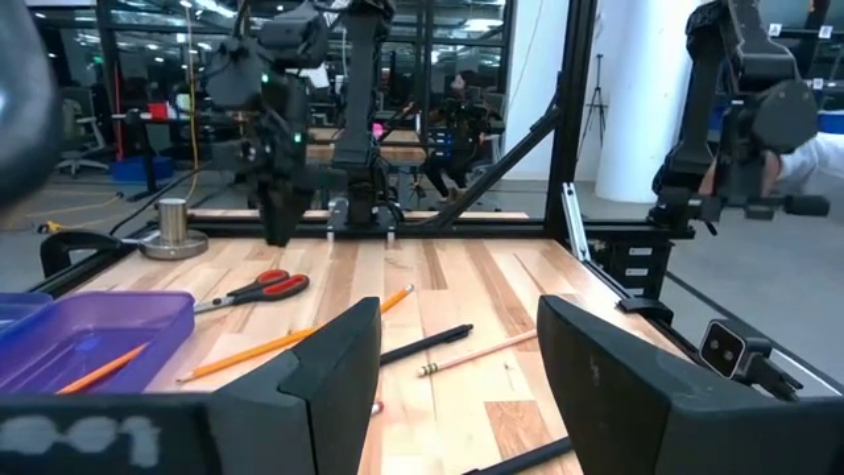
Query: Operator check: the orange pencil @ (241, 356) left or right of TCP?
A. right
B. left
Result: B
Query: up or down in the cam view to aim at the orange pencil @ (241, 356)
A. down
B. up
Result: A
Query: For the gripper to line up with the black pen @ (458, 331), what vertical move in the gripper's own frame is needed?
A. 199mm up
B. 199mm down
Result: B
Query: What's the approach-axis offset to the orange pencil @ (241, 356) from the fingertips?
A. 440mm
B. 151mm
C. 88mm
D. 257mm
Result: D
